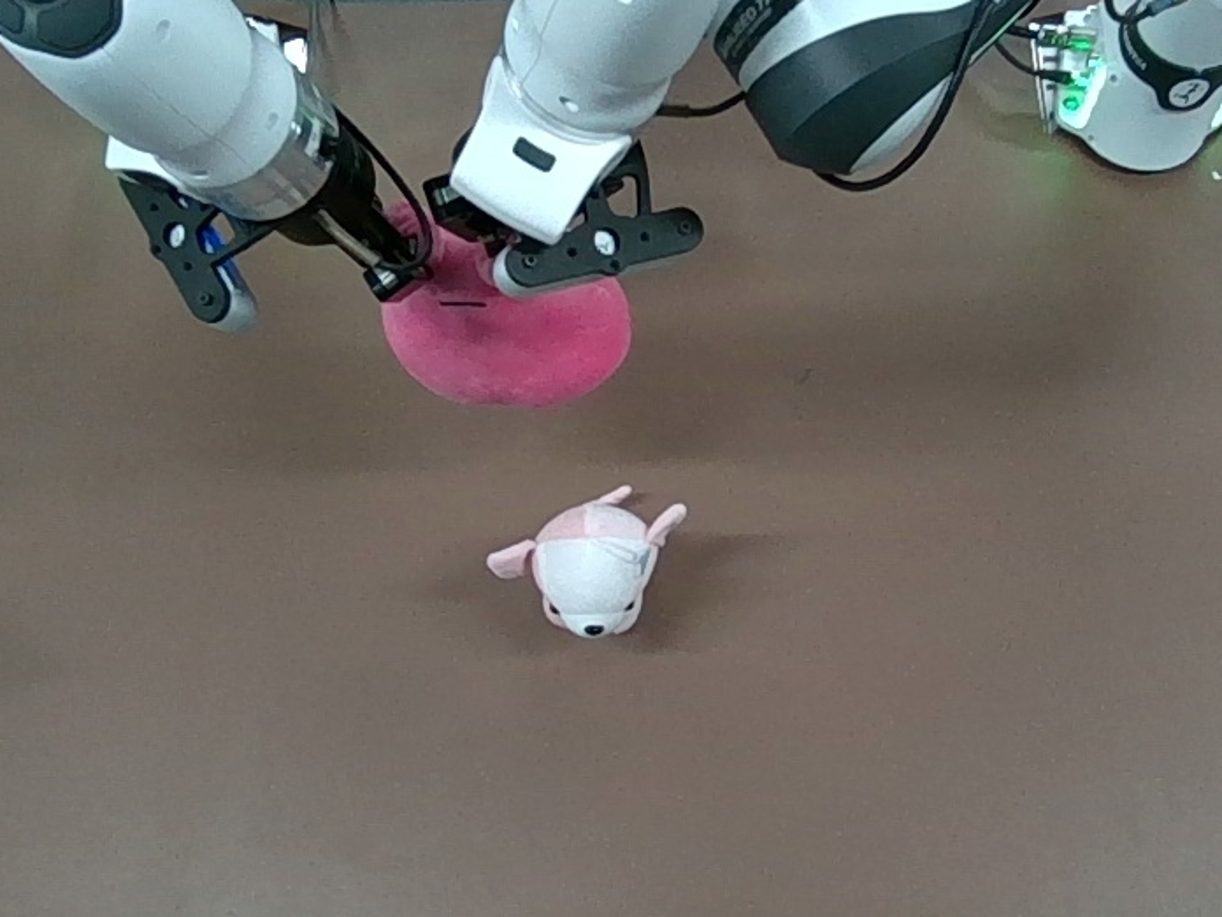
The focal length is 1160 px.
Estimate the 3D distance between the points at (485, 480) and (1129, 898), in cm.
71.1
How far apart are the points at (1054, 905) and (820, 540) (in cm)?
38.8
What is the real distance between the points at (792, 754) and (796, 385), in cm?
37.9
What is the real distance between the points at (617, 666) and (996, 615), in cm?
36.4
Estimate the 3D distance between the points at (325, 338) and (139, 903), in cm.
57.9
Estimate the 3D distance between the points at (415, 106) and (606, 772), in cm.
78.8
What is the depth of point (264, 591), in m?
1.129
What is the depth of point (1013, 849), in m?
1.026
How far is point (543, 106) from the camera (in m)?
0.567
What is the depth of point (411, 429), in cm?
118.5
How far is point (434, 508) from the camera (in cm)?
115.5
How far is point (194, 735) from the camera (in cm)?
107.9
